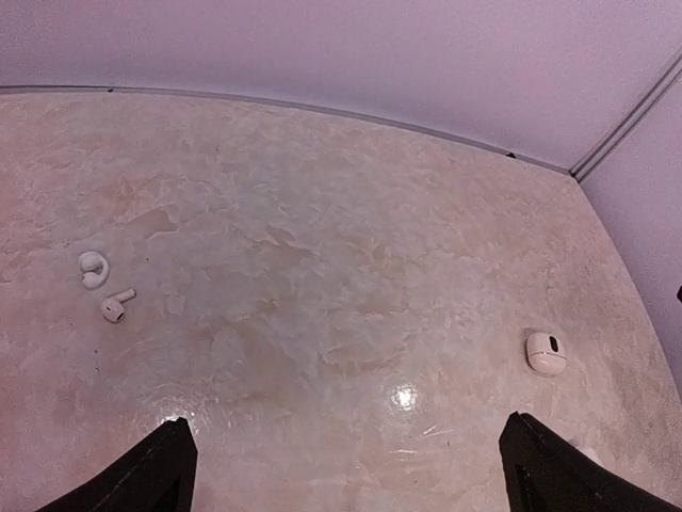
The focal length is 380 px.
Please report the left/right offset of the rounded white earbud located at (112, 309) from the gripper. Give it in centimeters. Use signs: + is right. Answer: -16.7
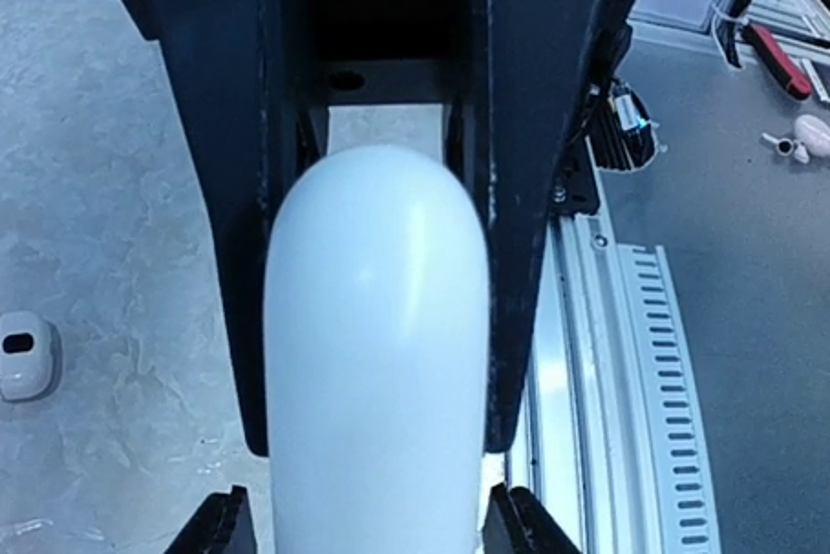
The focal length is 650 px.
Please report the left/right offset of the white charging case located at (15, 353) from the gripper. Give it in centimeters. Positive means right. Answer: -19.3
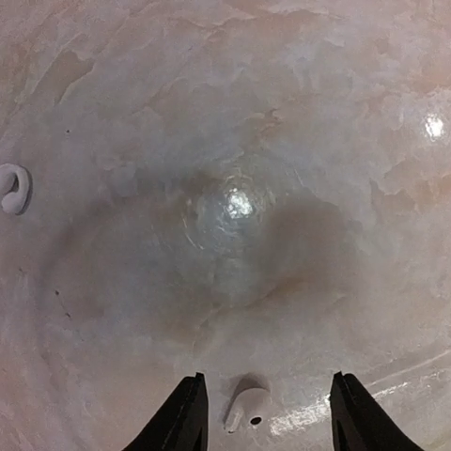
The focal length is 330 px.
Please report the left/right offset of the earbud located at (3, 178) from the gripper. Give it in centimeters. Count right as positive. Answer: -14.4
